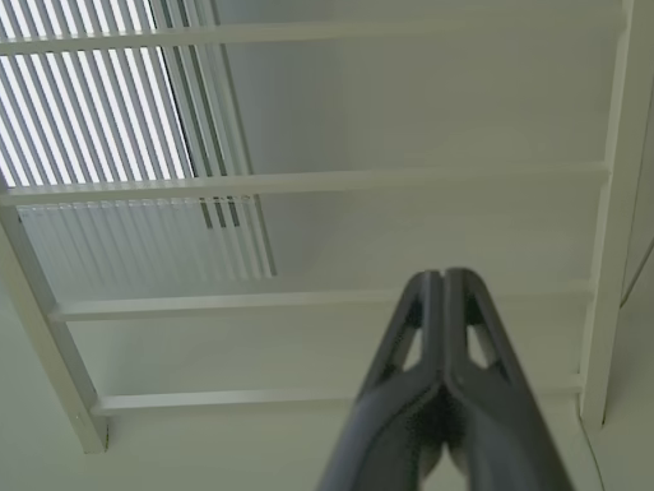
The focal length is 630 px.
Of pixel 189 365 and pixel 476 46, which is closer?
pixel 476 46

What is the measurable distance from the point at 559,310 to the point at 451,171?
0.382m

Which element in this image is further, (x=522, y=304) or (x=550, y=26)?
(x=522, y=304)

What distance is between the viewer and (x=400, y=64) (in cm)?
76.4

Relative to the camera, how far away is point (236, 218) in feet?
2.966

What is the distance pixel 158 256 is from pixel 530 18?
610 millimetres

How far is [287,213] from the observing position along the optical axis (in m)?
0.915

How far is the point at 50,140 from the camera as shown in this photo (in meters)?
0.843

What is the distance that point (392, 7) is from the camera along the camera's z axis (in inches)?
28.61

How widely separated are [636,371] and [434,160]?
20.28 inches

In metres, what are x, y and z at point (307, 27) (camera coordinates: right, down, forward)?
(-0.019, -0.243, 0.706)

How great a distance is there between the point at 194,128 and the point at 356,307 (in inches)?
16.47

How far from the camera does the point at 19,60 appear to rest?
786mm

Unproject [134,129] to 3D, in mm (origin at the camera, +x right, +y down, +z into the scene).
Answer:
(-234, -145, 822)

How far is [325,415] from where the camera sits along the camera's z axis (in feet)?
3.455

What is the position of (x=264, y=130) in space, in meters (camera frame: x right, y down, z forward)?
(-0.077, -0.149, 0.832)

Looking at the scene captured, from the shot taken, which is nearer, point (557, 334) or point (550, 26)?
point (550, 26)

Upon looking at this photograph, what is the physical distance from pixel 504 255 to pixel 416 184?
22.4 centimetres

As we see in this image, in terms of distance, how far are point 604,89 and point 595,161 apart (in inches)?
3.89

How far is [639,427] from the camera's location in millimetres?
966

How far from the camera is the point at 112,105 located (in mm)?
806
